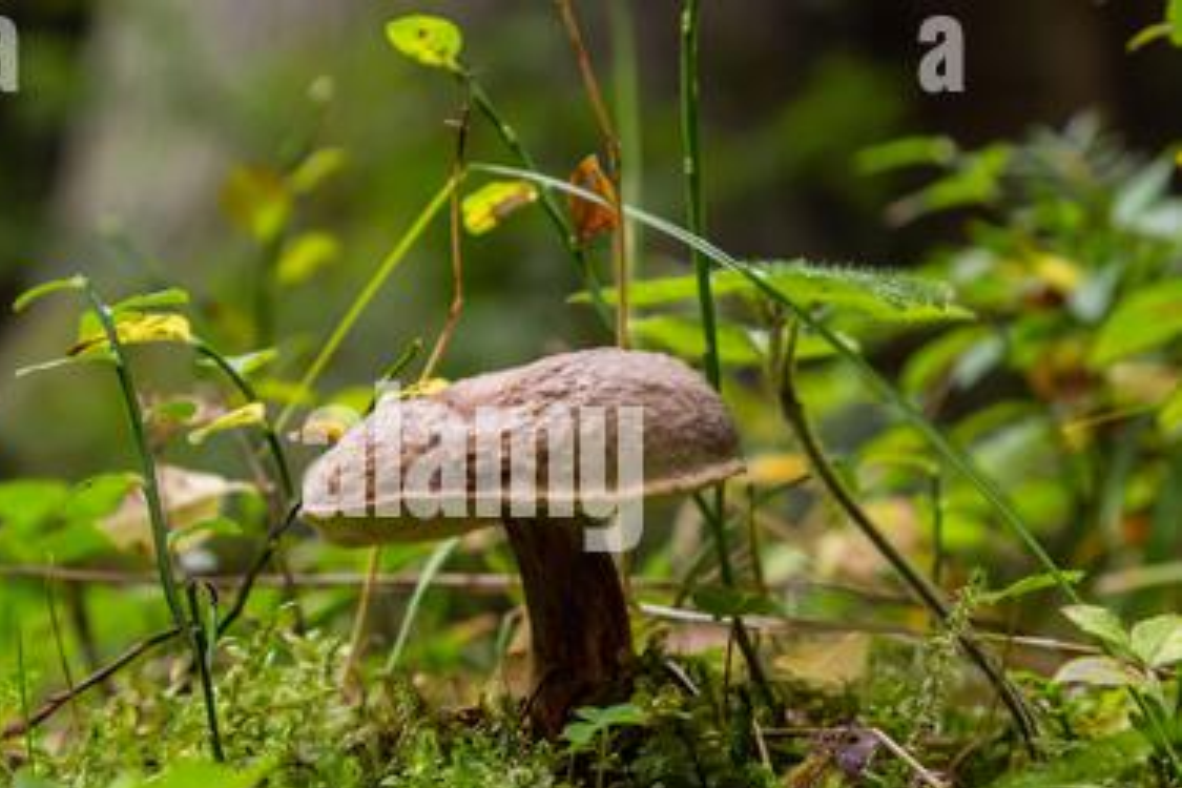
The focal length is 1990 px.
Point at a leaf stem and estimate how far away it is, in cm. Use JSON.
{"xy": [149, 486], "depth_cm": 38.4}
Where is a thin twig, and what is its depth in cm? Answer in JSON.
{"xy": [887, 543], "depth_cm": 45.0}
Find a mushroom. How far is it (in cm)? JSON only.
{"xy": [537, 490], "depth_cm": 37.4}
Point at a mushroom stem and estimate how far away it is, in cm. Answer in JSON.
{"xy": [572, 622], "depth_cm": 42.3}
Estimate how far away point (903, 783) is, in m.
0.400
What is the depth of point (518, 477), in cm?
37.4
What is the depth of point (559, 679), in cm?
42.3
